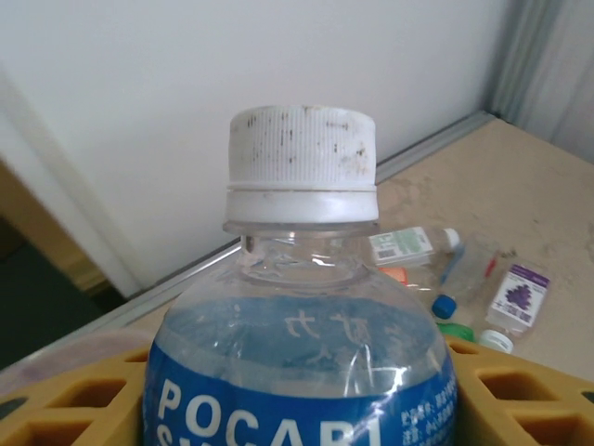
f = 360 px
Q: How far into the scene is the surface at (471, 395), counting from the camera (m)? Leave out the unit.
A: 0.062
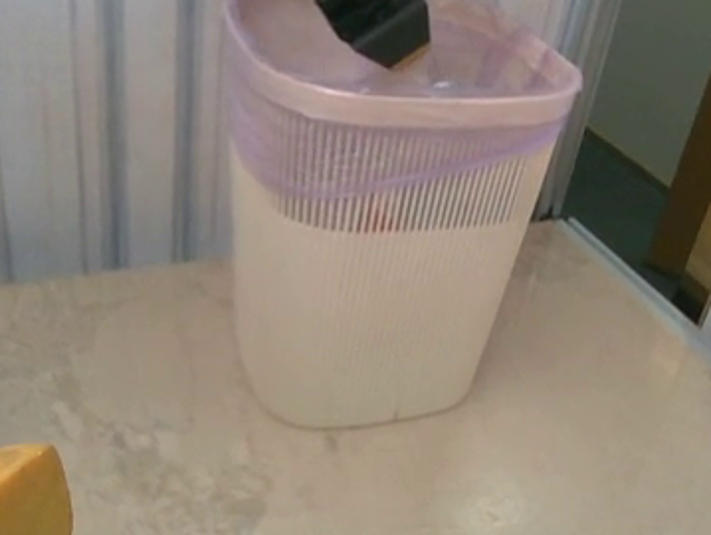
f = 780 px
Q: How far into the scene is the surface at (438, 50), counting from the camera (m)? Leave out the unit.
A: 0.691
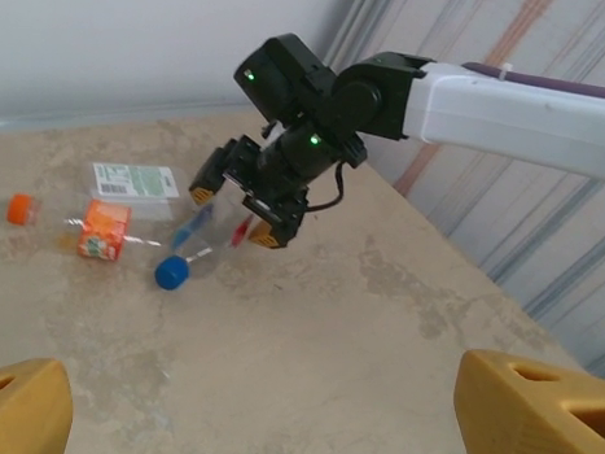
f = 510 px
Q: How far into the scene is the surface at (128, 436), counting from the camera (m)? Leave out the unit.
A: 0.411
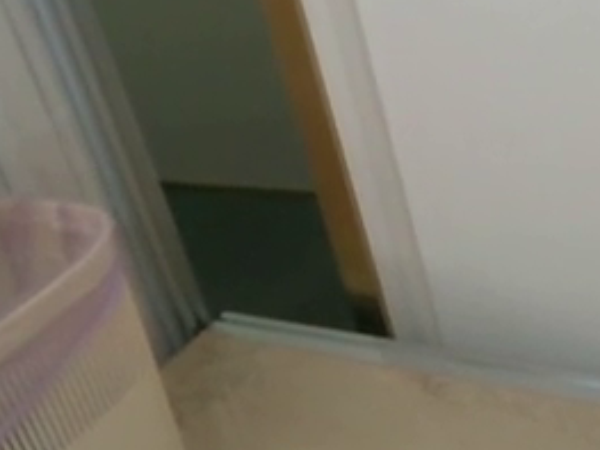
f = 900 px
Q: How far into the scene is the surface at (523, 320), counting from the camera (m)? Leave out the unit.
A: 0.907
